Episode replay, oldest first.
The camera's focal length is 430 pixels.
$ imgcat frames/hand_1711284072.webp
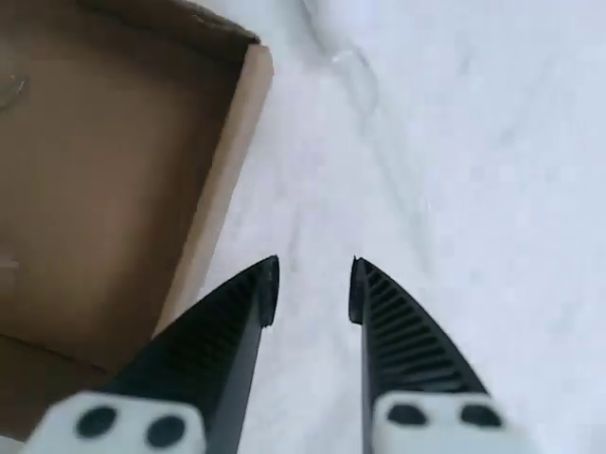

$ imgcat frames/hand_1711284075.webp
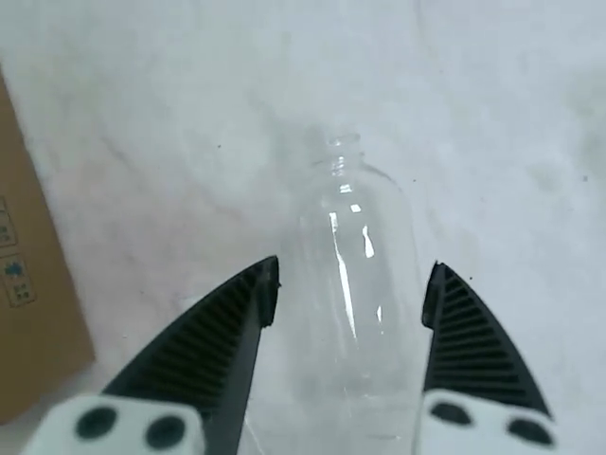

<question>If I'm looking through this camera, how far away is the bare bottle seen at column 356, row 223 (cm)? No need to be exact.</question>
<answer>Looks like 17 cm.</answer>
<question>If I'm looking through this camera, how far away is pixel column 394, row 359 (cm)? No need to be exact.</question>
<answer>I'd estimate 18 cm.</answer>
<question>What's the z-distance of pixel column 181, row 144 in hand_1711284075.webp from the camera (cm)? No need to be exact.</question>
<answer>I'd estimate 18 cm.</answer>
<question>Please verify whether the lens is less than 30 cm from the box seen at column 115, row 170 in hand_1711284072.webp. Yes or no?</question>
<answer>yes</answer>
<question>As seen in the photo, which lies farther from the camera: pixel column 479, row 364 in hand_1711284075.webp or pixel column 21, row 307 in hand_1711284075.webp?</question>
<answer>Pixel column 21, row 307 in hand_1711284075.webp, it's more distant.</answer>
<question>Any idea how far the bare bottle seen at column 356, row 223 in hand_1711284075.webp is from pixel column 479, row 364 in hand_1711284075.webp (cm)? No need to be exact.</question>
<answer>Straight line: 9 cm.</answer>
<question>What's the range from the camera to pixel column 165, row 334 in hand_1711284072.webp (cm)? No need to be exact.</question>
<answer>I'd say 10 cm.</answer>
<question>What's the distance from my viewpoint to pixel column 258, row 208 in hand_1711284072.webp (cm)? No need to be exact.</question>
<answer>19 cm from the camera.</answer>
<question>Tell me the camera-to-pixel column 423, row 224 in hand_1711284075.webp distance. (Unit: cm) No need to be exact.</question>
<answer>Looks like 17 cm.</answer>
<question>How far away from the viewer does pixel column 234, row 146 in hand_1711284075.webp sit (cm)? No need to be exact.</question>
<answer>It's roughly 18 cm from the lens.</answer>
